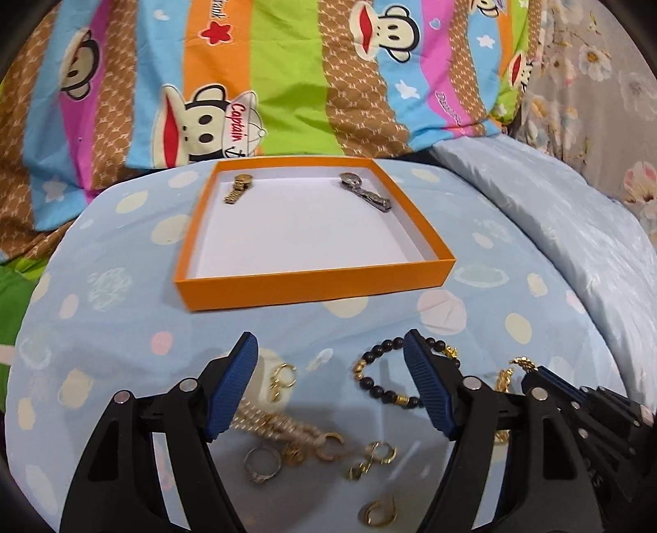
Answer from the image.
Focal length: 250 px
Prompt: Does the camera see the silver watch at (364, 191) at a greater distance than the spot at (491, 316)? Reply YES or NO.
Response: YES

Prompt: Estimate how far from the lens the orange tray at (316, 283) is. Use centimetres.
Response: The camera is separated from the orange tray at (316, 283) by 16.4 centimetres.

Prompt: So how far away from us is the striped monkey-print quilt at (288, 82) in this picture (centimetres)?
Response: The depth of the striped monkey-print quilt at (288, 82) is 37.4 centimetres.

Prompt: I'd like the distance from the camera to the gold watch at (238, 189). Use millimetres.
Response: The range from the camera to the gold watch at (238, 189) is 273 millimetres.

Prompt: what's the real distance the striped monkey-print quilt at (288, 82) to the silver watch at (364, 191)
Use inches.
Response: The straight-line distance between the striped monkey-print quilt at (288, 82) and the silver watch at (364, 191) is 11.4 inches.

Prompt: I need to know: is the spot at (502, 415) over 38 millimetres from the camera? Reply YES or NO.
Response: YES

